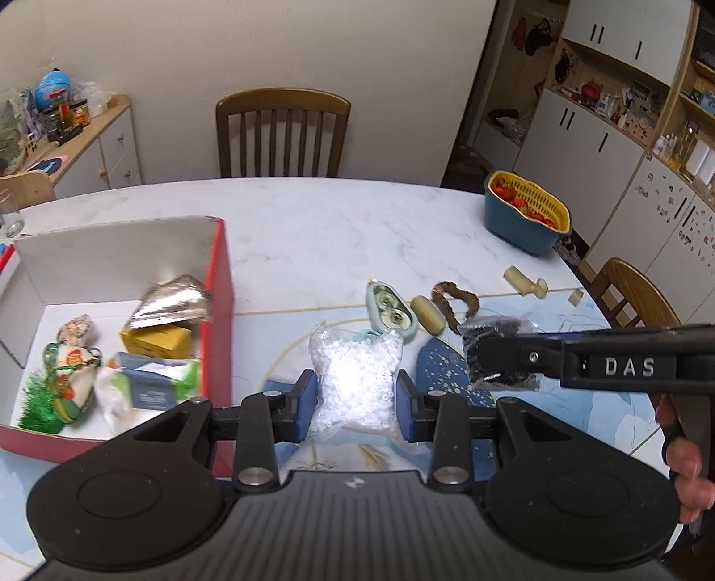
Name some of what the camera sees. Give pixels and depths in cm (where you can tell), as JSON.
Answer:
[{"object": "mint-green oval tape dispenser", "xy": [393, 311], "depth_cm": 37.5}, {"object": "white marble table", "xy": [335, 223], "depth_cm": 49.5}, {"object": "crumpled silver foil pouch", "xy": [172, 301], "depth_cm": 28.6}, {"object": "open red cardboard box", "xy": [221, 286]}]

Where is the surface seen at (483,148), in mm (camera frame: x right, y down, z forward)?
(1192, -1372, 2705)

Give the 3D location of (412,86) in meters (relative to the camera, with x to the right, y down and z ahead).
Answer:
(0.219, -0.790, 1.065)

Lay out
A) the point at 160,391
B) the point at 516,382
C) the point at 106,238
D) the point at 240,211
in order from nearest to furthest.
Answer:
the point at 516,382, the point at 160,391, the point at 106,238, the point at 240,211

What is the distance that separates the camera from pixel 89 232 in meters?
0.260

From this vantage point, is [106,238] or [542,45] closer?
[106,238]

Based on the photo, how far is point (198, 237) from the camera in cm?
29.8

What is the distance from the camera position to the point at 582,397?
34.4cm

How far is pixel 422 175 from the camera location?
138.8 centimetres

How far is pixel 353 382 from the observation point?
14.9 cm

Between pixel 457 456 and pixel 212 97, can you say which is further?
pixel 212 97

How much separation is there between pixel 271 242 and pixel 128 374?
0.886ft

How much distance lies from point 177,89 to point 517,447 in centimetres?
124.5

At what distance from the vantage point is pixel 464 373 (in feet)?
1.143

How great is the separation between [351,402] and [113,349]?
0.967 ft

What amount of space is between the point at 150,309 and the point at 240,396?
11.9cm

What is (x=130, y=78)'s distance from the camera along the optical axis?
0.748 metres

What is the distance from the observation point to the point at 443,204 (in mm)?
591
